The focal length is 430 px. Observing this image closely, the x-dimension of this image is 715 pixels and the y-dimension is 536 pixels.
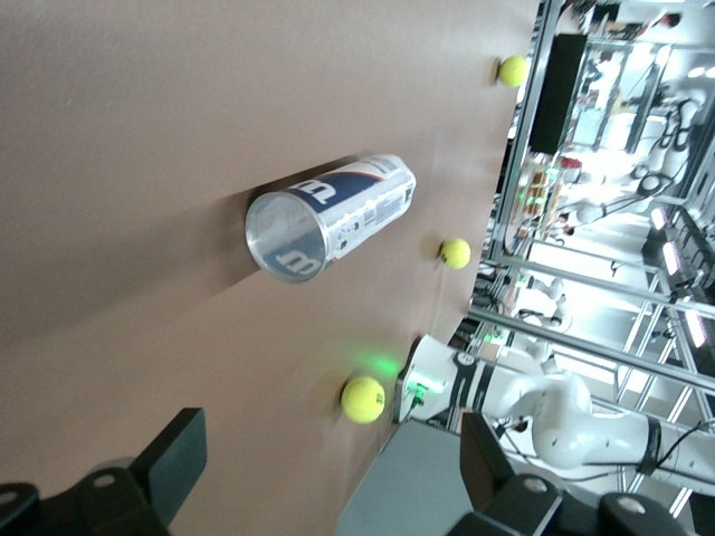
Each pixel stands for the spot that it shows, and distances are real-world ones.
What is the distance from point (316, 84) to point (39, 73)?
232mm

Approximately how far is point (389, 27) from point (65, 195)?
1.290 feet

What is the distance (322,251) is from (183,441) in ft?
0.689

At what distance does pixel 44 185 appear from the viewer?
0.204 meters

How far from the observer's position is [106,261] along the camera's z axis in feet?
0.802

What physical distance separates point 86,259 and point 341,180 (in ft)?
0.671

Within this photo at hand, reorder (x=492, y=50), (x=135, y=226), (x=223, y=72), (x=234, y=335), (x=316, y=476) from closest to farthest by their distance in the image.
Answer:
(x=135, y=226)
(x=223, y=72)
(x=234, y=335)
(x=316, y=476)
(x=492, y=50)

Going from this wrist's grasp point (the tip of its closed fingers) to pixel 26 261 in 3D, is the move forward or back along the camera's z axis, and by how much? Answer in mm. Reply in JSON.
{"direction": "forward", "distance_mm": 42}

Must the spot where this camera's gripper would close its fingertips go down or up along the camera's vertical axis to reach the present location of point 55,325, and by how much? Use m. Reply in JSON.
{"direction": "up", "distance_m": 0.034}

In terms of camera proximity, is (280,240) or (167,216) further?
(280,240)

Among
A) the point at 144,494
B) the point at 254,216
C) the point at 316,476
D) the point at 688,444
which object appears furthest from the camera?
the point at 688,444

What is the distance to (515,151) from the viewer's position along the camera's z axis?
2.029m

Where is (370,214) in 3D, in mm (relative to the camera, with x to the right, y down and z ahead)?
(8, -51, 384)

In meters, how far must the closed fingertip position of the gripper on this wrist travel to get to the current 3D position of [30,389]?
0.174

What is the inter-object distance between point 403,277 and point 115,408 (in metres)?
0.562

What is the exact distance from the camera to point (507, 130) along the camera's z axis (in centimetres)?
138.2

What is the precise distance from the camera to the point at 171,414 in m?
0.327

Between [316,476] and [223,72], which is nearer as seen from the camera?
[223,72]

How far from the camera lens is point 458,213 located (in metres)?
1.060

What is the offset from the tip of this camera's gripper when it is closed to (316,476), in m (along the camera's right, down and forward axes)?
(-0.057, 0.246, 0.488)

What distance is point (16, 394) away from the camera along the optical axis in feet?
0.718

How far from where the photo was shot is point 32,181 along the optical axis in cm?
20.0

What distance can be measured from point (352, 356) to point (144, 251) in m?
0.430

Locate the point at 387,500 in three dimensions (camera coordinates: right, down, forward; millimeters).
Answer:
(58, 510, 962)

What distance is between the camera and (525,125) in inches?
77.52

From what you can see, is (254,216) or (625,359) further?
(625,359)

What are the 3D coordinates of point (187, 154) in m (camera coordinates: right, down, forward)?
(-0.111, -0.076, 0.276)
